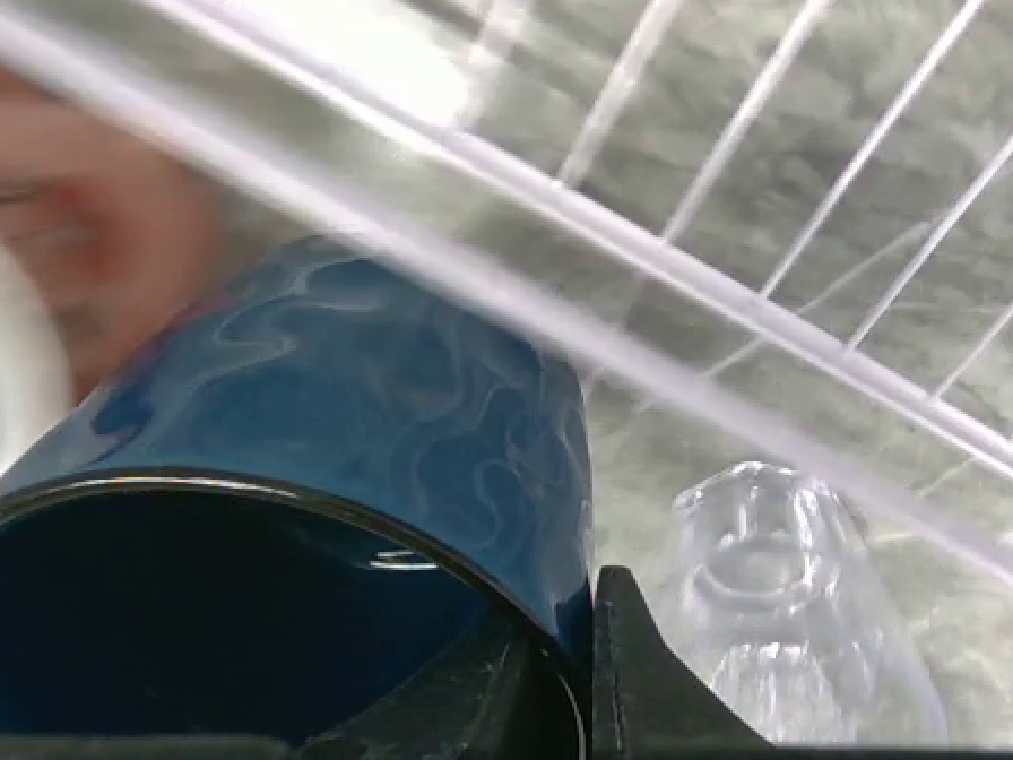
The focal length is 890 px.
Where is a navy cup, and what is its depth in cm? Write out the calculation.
Position in the image: (331, 473)
Edges: (8, 474), (589, 529)
Size in pixels = sqrt((589 - 8)**2 + (529 - 474)**2) = 584 px
Real size ~ 7.5 cm
Depth = focal length * real size / size in pixels = 890 * 7.5 / 584 = 11.4 cm
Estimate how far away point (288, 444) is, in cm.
10.7
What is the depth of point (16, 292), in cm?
16.4
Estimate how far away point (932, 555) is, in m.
0.302
